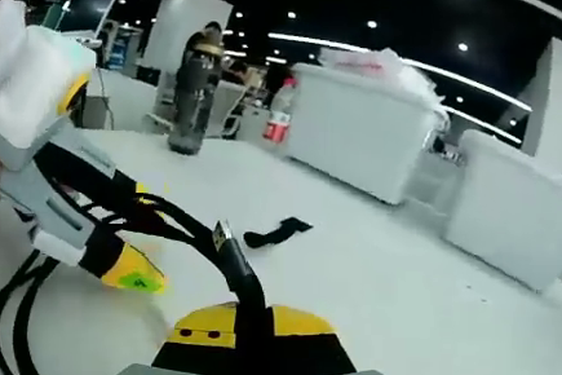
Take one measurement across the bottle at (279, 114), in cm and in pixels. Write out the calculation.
Actual size ≈ 19.6 cm
Edge pixels: (273, 141), (289, 78)
Size in the image = √((289 − 273)² + (141 − 78)²) = 65 px
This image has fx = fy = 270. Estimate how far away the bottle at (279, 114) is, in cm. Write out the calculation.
Distance from the camera = focal length × actual size ÷ size in the image = 270 × 19.6 ÷ 65 = 81.4 cm
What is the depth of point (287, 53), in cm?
503.3
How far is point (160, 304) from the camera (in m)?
0.16
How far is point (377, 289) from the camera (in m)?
0.26
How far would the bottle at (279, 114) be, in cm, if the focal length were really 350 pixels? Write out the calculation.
Distance from the camera = focal length × actual size ÷ size in the image = 350 × 19.6 ÷ 65 = 105.5 cm
